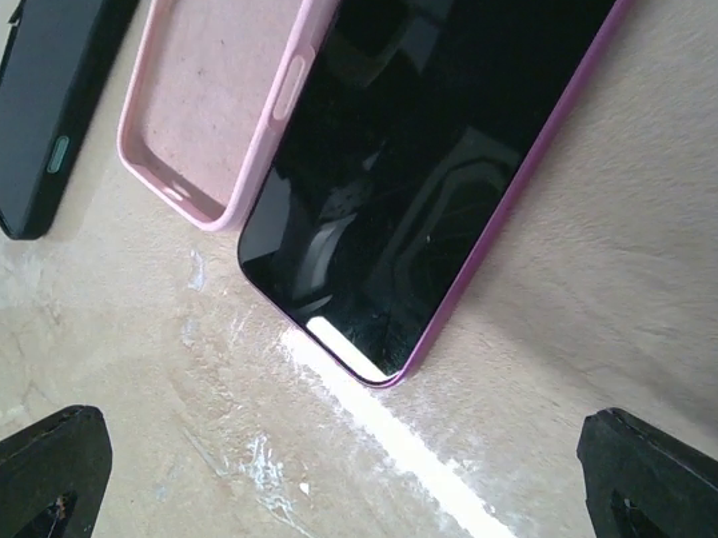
Prompt: For this image, determine the depth of the point at column 393, row 198. Answer in m.
Response: About 0.135 m.

Prompt: For this image, determine the depth of the point at column 6, row 451. Answer in m.
Response: About 0.071 m.

Prompt: For this image, determine the depth of the point at column 183, row 4. Answer in m.
Response: About 0.186 m.

Prompt: For this image, determine the depth of the point at column 625, row 218. Answer in m.
Response: About 0.114 m.

Prompt: For this image, determine the depth of the point at column 577, row 409. Answer in m.
Response: About 0.120 m.

